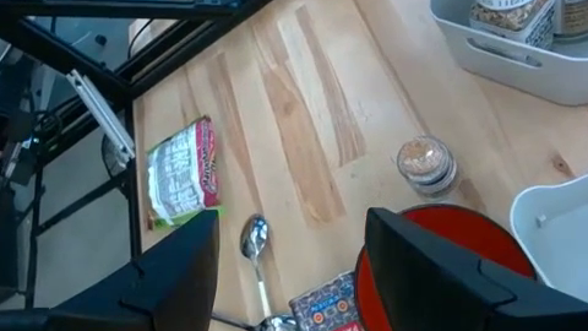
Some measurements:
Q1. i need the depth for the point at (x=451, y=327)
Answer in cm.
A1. about 7.0 centimetres

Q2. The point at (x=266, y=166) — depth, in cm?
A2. about 45.5 centimetres

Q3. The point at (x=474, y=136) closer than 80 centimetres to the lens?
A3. yes

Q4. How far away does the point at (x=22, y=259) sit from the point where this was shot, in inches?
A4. about 81.3 inches

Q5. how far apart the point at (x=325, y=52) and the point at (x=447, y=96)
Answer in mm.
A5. about 155 millimetres

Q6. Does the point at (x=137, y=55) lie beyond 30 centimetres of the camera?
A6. yes

